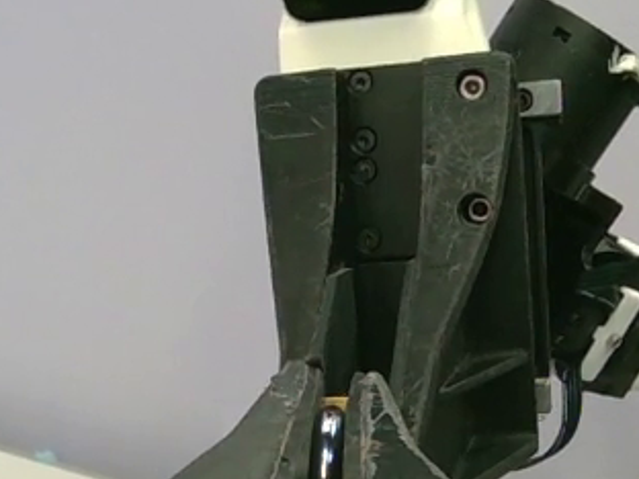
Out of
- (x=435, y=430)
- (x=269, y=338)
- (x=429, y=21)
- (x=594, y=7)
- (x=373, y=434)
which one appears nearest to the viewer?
(x=373, y=434)

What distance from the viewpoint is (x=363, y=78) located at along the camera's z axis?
0.23m

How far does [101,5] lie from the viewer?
782 millimetres

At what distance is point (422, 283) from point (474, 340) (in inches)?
0.96

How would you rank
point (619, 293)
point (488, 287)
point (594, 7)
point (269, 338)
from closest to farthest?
point (488, 287) < point (619, 293) < point (594, 7) < point (269, 338)

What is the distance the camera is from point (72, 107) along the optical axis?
82.2 cm

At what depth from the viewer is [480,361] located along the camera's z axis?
202 mm

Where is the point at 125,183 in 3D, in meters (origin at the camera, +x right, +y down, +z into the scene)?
(-0.178, -0.051, 0.838)

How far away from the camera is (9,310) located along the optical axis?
91.7 centimetres

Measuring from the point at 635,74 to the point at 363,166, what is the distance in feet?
0.39

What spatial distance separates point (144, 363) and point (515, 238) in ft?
2.43

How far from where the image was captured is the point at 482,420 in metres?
0.20

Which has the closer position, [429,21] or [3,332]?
[429,21]

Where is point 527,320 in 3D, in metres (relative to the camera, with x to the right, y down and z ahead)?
(0.050, 0.019, 0.210)

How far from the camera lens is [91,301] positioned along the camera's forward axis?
0.89 m

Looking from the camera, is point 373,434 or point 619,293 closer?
point 373,434

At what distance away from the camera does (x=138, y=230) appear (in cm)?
85.3

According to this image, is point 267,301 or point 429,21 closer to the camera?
point 429,21

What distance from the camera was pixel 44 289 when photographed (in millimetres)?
900

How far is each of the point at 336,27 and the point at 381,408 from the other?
0.15 metres

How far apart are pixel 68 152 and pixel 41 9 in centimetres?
12.8

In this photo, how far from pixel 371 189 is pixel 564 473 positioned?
70.0 centimetres

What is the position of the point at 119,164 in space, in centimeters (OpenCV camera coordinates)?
(-18.3, -6.8, 83.2)
